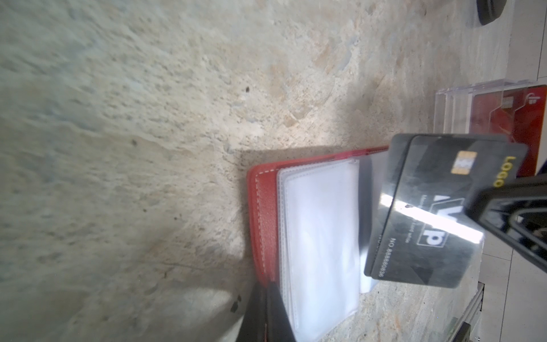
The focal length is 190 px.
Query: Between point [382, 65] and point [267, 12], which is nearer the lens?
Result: point [267, 12]
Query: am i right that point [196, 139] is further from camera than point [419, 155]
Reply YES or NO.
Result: NO
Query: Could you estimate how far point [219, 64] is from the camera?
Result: 7.4 cm
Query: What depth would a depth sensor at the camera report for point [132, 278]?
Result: 6.3 cm
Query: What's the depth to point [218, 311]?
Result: 8.2 cm
